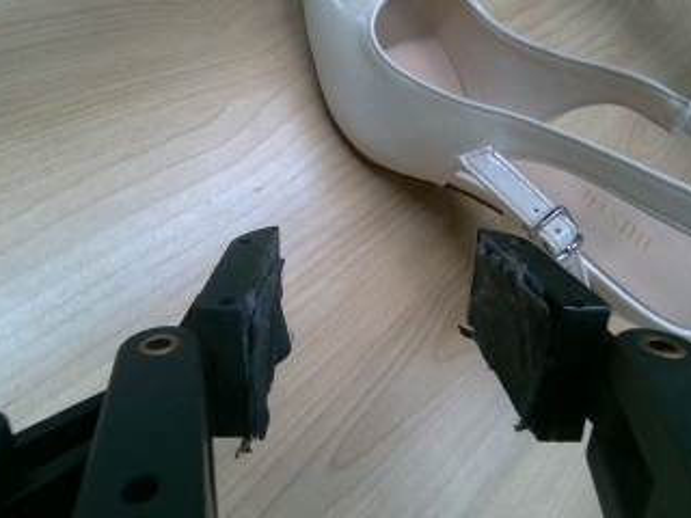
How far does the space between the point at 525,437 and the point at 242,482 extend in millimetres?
118

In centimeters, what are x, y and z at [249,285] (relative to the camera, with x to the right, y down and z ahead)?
(-1.7, 0.5, 8.0)

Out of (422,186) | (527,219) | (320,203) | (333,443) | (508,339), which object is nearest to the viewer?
(508,339)

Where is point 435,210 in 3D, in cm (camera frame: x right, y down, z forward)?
(4.0, -2.2, 21.2)

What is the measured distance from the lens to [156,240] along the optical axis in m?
0.156

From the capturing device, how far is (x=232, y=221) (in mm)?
170

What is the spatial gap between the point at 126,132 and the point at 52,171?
0.028 metres

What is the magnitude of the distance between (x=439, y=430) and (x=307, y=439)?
53mm

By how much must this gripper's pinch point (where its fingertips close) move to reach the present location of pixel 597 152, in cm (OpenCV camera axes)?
(6.4, -3.2, 2.0)

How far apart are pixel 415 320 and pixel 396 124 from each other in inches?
3.03

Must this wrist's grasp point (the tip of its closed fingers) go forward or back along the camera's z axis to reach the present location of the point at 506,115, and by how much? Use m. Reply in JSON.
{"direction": "forward", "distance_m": 0.036}

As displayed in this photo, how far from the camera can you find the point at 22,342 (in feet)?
0.429

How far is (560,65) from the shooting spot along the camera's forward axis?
0.185 m

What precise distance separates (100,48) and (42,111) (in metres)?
0.034

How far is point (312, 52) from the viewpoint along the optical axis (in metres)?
0.211

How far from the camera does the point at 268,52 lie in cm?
20.1

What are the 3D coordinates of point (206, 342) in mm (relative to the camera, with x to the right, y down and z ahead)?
(-22, 13, 75)

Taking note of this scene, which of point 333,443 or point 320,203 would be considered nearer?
point 333,443

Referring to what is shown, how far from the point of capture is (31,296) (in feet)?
0.443

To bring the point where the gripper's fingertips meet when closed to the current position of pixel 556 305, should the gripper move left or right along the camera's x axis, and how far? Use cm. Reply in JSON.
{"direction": "right", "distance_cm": 2.7}

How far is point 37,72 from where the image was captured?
0.156m

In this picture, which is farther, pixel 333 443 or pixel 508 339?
pixel 333 443

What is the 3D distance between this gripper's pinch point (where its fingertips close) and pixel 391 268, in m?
0.082

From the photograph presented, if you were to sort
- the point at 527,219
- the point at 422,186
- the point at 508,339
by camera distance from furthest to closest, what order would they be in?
the point at 422,186 → the point at 527,219 → the point at 508,339

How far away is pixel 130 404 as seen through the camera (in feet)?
0.191

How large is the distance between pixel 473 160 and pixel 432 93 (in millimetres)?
38

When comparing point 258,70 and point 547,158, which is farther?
point 258,70
